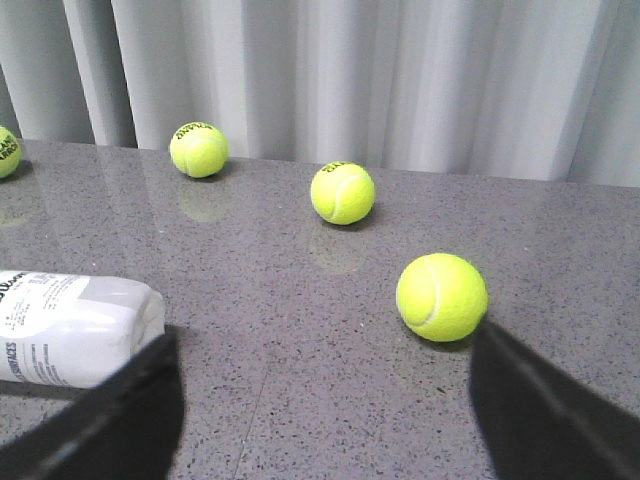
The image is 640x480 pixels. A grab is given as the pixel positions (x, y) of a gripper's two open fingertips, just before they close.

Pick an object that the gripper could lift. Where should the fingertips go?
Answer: [[386, 296], [499, 303]]

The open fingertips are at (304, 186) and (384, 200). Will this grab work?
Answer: Yes

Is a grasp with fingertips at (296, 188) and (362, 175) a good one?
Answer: No

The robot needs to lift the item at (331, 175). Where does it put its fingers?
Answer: [[308, 202], [377, 190]]

